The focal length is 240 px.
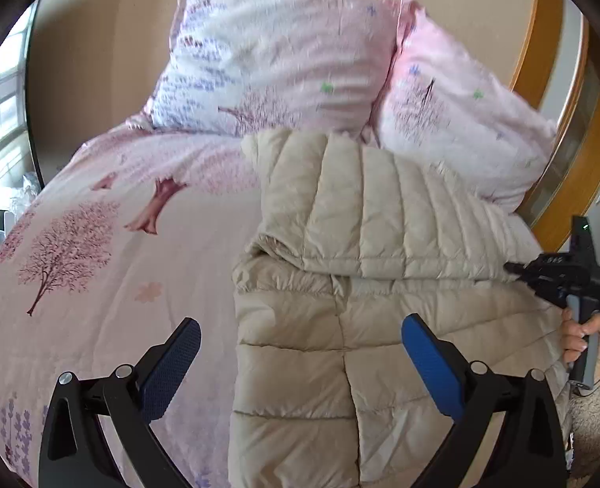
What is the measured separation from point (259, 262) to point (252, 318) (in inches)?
1.78

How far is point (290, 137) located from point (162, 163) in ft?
0.575

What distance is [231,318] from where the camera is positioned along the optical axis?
0.525 feet

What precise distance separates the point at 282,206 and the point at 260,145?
0.105 m

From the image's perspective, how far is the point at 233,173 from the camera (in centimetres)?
29.2

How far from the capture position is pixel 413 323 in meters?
0.097

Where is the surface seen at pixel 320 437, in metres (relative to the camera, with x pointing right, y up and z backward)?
(0.010, -0.098, -0.095)

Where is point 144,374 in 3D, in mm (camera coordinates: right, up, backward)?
(-53, -44, -61)

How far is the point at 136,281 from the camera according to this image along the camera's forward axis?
0.157m

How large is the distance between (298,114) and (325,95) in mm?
57

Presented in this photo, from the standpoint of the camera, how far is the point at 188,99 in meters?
0.315

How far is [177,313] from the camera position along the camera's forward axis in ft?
0.495

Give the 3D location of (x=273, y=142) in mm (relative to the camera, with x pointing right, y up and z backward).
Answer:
(-29, 111, -249)

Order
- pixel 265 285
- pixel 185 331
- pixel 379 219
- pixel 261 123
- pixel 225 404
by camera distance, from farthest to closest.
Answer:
pixel 261 123 → pixel 379 219 → pixel 265 285 → pixel 225 404 → pixel 185 331

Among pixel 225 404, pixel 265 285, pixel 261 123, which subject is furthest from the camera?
pixel 261 123

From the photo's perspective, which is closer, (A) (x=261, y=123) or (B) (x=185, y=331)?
(B) (x=185, y=331)

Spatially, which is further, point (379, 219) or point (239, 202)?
point (239, 202)

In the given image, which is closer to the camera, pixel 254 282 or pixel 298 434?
pixel 298 434

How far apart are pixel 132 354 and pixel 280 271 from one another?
120 mm

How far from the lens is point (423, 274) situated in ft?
0.653

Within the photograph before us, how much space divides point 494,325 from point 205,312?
268 mm

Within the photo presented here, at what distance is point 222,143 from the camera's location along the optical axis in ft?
1.148

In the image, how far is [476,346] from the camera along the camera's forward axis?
157mm
